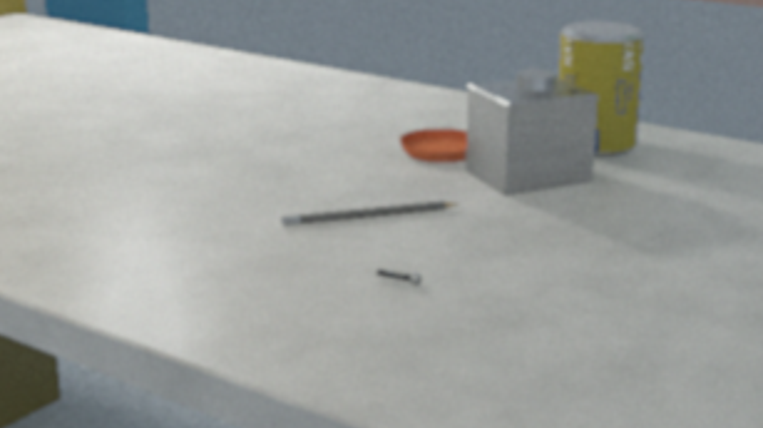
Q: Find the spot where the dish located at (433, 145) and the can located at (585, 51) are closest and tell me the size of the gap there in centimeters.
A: 7.1
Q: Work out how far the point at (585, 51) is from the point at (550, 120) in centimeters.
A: 10.6
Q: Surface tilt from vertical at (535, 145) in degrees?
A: 0
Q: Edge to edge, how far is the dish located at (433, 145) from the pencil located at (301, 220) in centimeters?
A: 10.6
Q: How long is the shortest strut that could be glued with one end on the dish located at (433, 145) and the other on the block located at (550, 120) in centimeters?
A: 2.0
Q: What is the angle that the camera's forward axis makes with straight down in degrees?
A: 69
